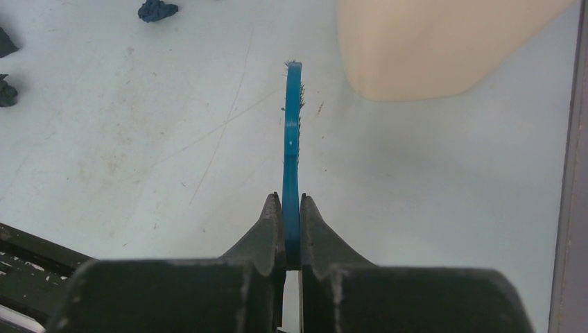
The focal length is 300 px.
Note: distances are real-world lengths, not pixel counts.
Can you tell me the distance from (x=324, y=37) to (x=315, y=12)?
45 mm

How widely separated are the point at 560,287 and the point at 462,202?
5.40 inches

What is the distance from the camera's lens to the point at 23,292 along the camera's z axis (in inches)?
13.08

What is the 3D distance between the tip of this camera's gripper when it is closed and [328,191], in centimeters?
22.1

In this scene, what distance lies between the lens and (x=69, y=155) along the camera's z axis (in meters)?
0.378

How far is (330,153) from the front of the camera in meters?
0.379

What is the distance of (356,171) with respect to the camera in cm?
37.3

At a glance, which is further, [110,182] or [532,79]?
[532,79]

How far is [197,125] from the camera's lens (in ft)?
1.276

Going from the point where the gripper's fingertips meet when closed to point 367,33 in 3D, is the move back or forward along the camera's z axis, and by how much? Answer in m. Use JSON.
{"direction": "forward", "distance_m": 0.135}

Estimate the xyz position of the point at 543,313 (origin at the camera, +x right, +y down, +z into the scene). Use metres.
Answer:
(0.274, 0.163, 0.328)

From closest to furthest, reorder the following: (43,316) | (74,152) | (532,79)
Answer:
(43,316)
(74,152)
(532,79)

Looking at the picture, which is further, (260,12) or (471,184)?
(260,12)

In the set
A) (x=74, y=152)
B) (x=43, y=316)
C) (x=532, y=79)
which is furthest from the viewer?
(x=532, y=79)

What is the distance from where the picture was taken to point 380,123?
0.390 meters

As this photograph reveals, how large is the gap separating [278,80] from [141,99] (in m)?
0.186

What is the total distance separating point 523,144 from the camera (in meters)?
0.382

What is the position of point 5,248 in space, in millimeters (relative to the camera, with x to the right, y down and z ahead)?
(-342, 95, 348)

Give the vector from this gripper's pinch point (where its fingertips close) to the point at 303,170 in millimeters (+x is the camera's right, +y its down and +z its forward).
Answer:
(10, -12, 223)

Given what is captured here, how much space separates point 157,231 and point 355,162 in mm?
253

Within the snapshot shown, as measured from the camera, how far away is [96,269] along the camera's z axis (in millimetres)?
34

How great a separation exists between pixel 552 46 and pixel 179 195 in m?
0.551

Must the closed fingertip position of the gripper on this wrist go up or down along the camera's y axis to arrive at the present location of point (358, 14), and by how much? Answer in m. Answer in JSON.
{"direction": "up", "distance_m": 0.165}

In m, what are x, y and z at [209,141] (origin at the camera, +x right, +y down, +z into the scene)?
(-0.112, -0.032, 0.383)

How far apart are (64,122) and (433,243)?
1.615ft

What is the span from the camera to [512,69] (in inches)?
16.23

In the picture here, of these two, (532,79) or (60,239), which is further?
(532,79)
